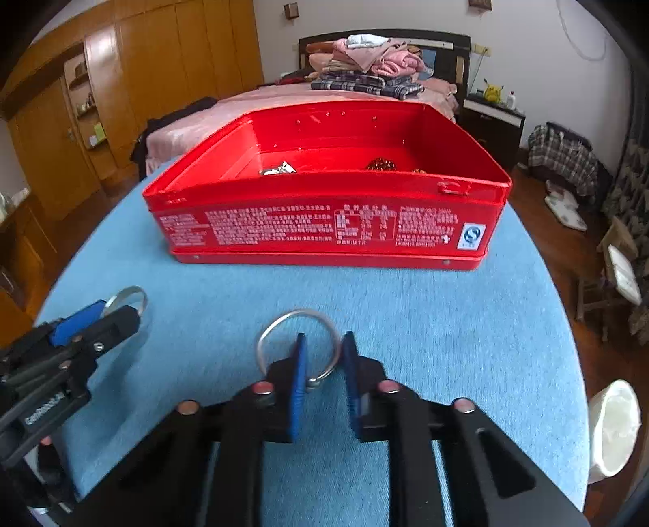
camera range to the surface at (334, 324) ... 13.5 centimetres
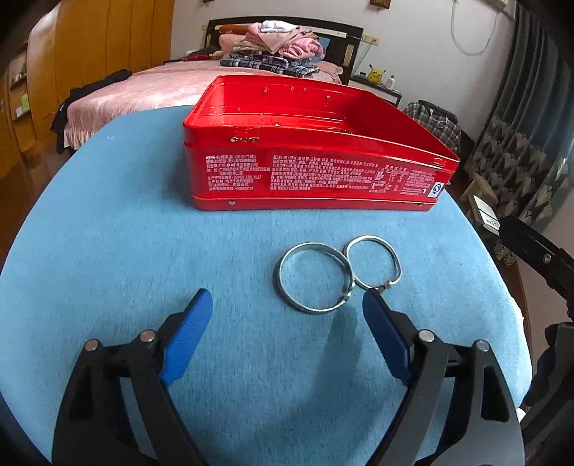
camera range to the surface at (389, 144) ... 13.6 centimetres
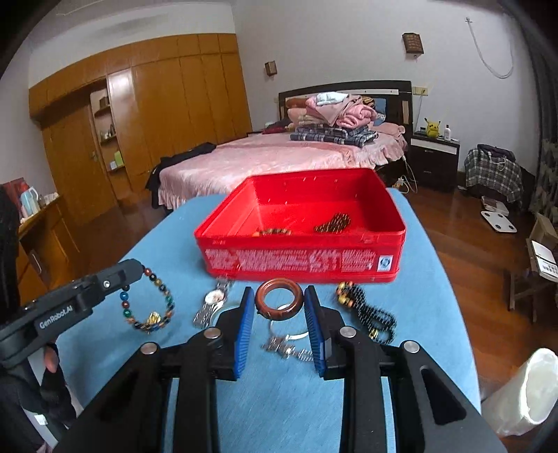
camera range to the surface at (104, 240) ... 178.8 centimetres
